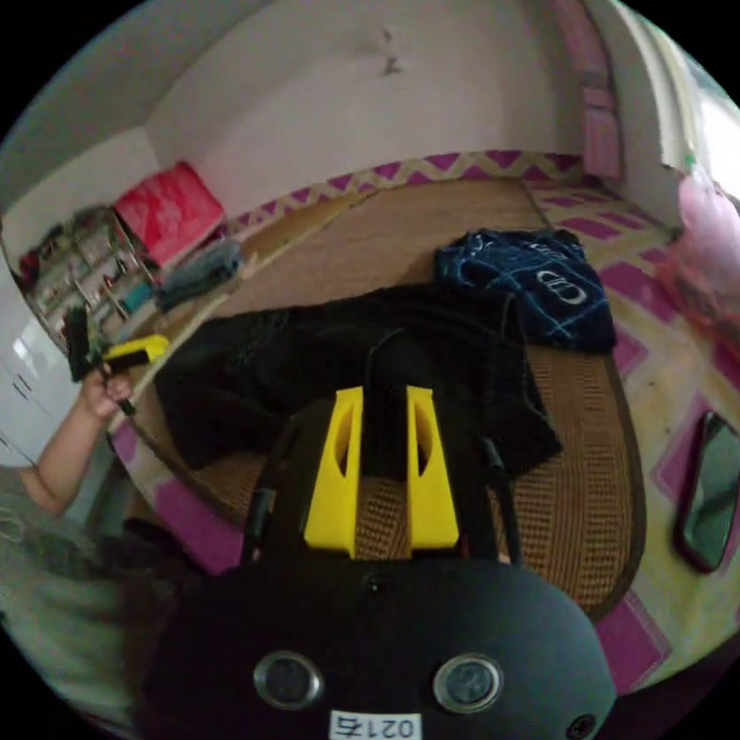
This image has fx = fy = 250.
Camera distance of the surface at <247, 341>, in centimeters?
The surface at <247, 341> has a depth from the camera of 46cm.
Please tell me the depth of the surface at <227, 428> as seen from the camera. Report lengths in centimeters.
Measured from the camera, the surface at <227, 428> is 30cm away.
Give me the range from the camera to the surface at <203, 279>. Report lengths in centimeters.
The surface at <203, 279> sits 76cm from the camera.
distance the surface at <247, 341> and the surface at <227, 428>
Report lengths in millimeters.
From the surface at <247, 341> to the surface at <227, 428> it is 208mm.
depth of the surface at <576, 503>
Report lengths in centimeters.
In this image, the depth of the surface at <576, 503> is roughly 16cm.
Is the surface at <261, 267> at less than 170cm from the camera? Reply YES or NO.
YES.
